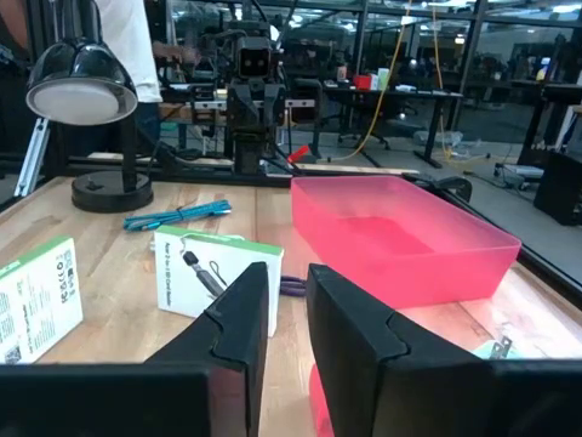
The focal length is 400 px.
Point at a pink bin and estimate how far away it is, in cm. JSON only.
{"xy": [422, 237], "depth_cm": 57.1}
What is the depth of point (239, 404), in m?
0.054
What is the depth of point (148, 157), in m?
0.754
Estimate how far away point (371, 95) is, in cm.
444.4
